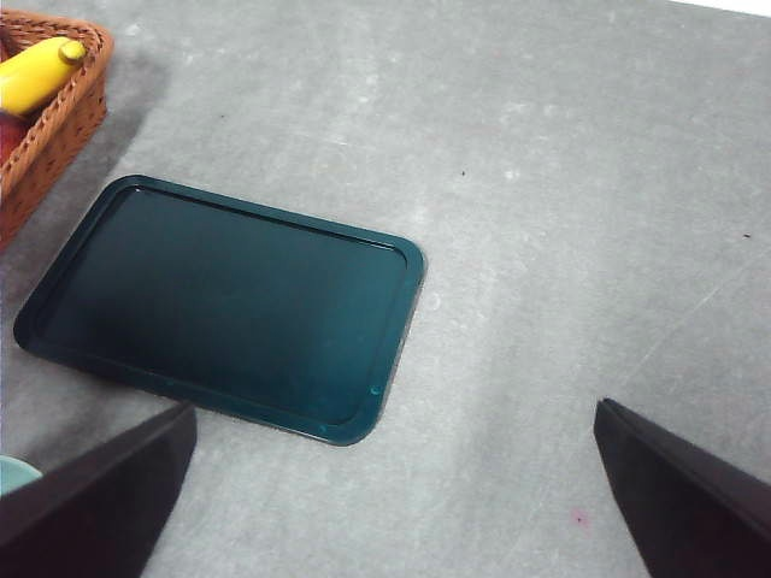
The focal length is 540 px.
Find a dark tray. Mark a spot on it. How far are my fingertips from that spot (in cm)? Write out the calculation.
Where the fingertips would meet: at (399, 417), depth ≈ 12.3 cm
Dark tray: at (230, 302), depth ≈ 39.9 cm
Ahead = object depth − fingertip depth = 39.9 − 12.3 = 27.6 cm
Right of the fingertips ≈ -12.2 cm
Down from the fingertips ≈ -1.8 cm
Total distance = √(ahead² + right² + down²) = √(27.6² + (-12.2)² + (-1.8)²) = 30.2 cm
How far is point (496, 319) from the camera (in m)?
0.395
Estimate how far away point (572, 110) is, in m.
0.499
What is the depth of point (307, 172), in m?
0.465
